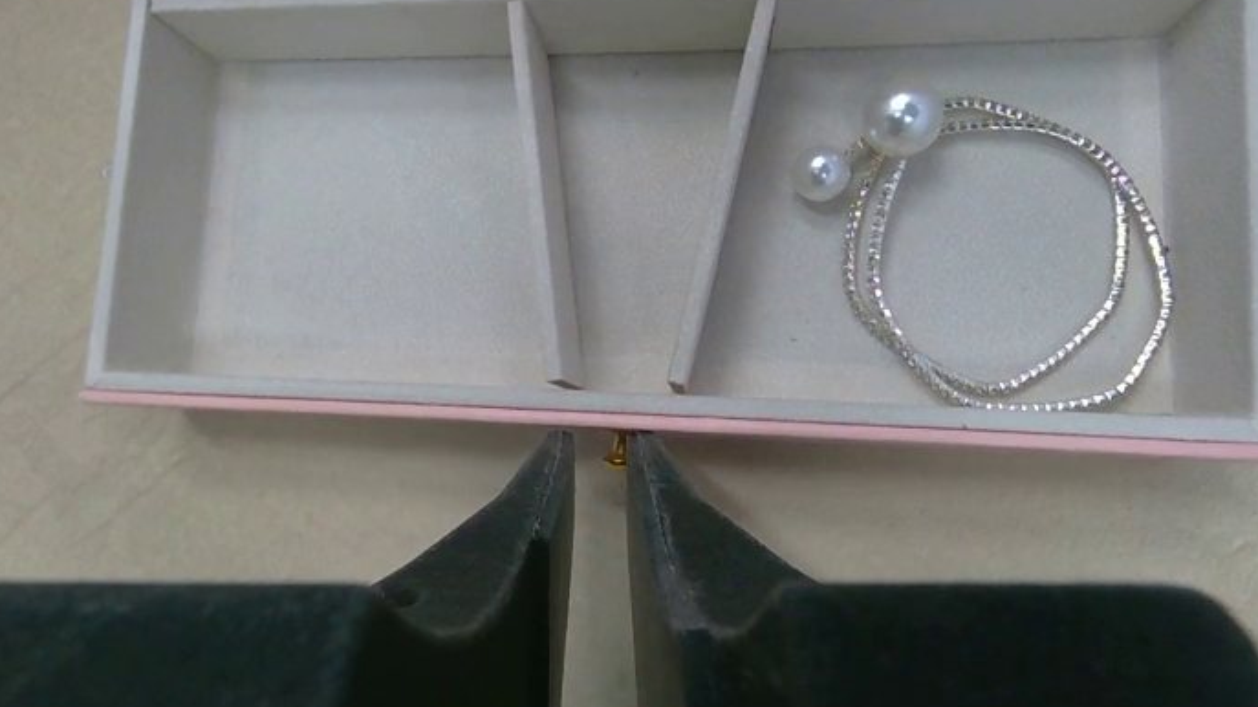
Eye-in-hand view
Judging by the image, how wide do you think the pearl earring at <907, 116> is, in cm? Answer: 8 cm, roughly.
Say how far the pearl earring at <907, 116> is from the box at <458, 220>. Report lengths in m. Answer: They're about 0.10 m apart.
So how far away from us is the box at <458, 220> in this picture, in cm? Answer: That's 18 cm.
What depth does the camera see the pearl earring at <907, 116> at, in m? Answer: That's 0.16 m.
